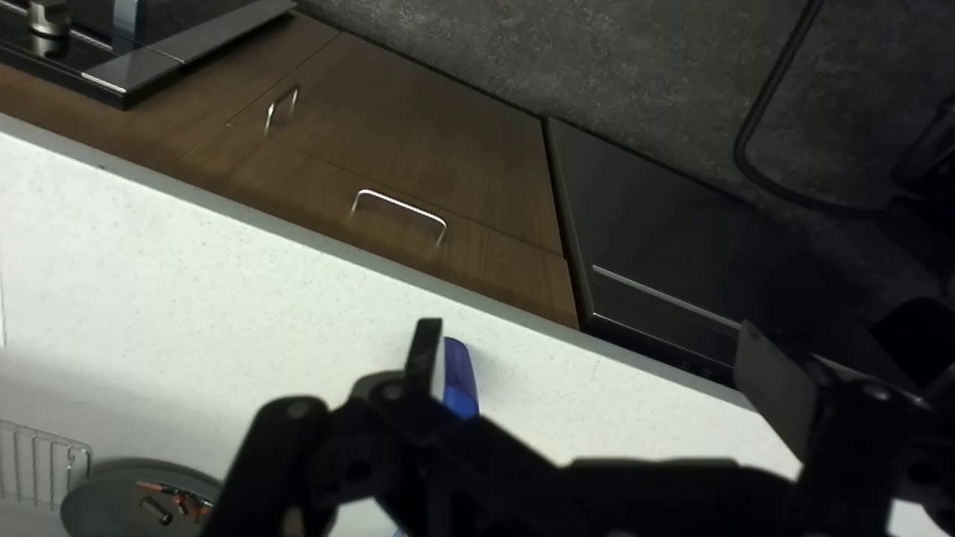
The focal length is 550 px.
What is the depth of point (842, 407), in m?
0.109
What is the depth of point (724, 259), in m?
0.899
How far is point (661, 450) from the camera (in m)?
0.649
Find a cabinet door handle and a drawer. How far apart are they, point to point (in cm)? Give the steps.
Cabinet door handle: at (433, 217), depth ≈ 61.2 cm
Drawer: at (386, 120), depth ≈ 84.1 cm
Offset across the image ≈ 19.4 cm
Depth offset = 84.1 − 61.2 = 22.9 cm
Distance = √(offset across the image² + depth offset²) = √(19.4² + 22.9²) = 30.0 cm
